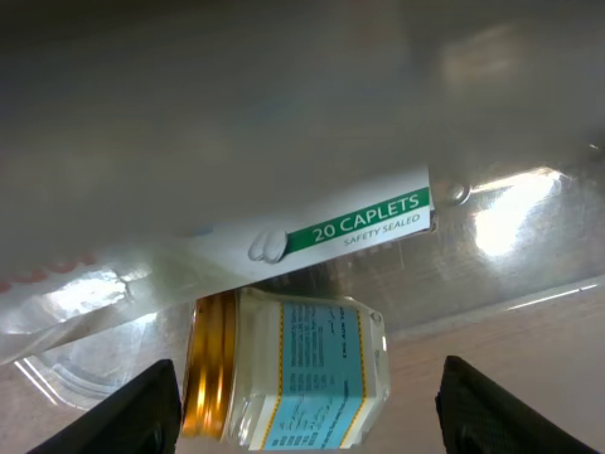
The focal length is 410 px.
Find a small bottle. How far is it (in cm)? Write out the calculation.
Position in the image: (286, 380)
Edges: (186, 363), (388, 382)
Size in pixels = sqrt((388 - 186)^2 + (382 - 363)^2) = 203 px
Real size: about 5.2 cm
Depth = focal length * real size / size in pixels = 410 * 5.2 / 203 = 10.5 cm
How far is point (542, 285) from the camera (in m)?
0.147
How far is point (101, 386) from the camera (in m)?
0.150
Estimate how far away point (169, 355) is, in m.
0.145
